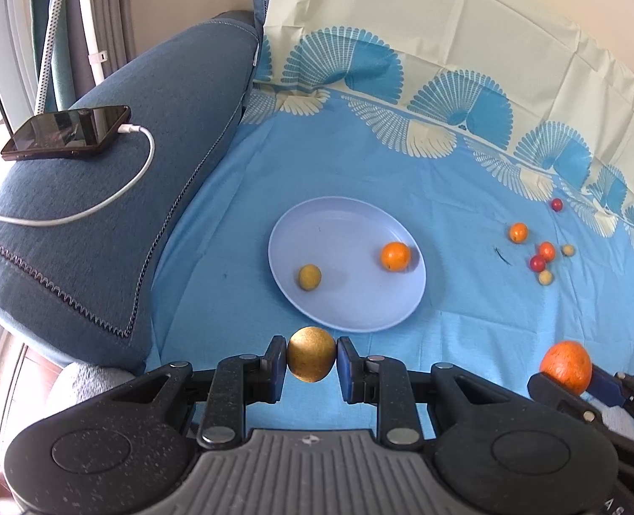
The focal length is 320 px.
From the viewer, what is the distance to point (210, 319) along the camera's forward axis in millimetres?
326

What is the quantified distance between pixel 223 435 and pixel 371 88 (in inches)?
27.58

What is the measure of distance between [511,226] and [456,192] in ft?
0.417

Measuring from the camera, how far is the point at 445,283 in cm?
40.9

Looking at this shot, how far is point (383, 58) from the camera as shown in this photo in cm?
55.7

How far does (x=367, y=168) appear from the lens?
1.703ft

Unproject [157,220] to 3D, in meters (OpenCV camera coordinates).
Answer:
(-0.181, -0.044, 0.322)

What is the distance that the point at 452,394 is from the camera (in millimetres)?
75

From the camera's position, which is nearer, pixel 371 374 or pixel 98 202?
pixel 371 374

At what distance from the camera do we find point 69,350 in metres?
0.190

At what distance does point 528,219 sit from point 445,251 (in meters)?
0.262

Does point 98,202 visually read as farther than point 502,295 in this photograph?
No

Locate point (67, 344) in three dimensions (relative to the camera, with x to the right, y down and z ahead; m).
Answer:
(-0.202, 0.068, 0.187)

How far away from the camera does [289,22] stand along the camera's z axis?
1.642 ft

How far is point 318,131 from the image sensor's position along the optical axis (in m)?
0.549

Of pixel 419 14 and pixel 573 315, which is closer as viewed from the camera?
pixel 573 315

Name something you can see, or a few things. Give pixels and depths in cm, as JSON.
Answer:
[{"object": "phone", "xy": [65, 132], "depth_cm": 22.4}, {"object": "small dark stem", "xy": [501, 256], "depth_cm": 45.8}, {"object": "golden-yellow fruit", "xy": [311, 354], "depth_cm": 12.6}, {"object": "small orange", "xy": [394, 256], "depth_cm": 38.6}, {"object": "small yellow fruit", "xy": [309, 277], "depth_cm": 35.3}, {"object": "pale blue plate", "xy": [347, 307], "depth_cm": 35.9}]

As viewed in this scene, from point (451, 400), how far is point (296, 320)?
279mm
